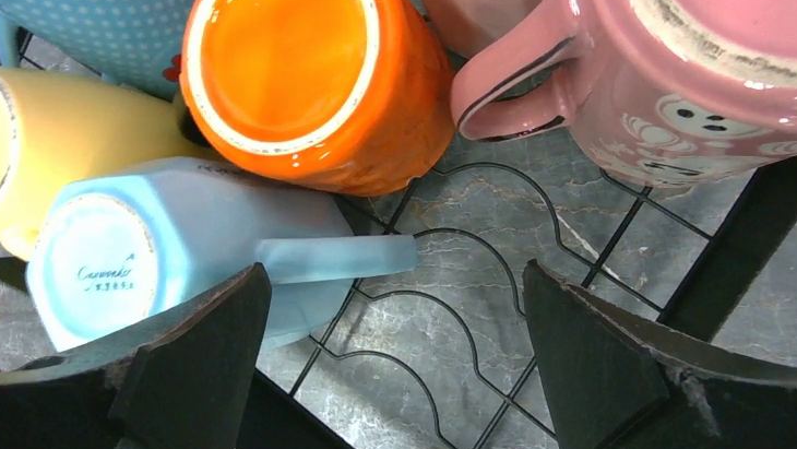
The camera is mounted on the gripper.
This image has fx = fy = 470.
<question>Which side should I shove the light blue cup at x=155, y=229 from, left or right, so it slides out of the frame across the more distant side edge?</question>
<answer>left</answer>
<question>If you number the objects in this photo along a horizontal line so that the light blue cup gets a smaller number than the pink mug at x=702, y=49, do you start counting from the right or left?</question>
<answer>left</answer>
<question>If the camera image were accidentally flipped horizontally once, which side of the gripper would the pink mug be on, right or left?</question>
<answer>left</answer>
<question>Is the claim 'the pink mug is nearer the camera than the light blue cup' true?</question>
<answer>yes</answer>
